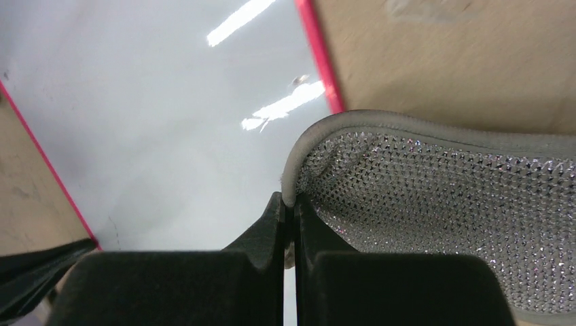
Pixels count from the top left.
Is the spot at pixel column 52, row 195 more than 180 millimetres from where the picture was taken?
Yes.
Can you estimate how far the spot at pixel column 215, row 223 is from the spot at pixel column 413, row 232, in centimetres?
~13.7 centimetres
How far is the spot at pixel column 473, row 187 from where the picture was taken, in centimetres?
Roughly 11.1 centimetres from the viewpoint.
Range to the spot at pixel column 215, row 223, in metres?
That's 0.212 metres.
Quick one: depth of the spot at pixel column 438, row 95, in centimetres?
Somewhere near 12.1 centimetres.
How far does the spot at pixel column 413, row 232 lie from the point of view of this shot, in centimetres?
Somewhere near 12.8 centimetres.
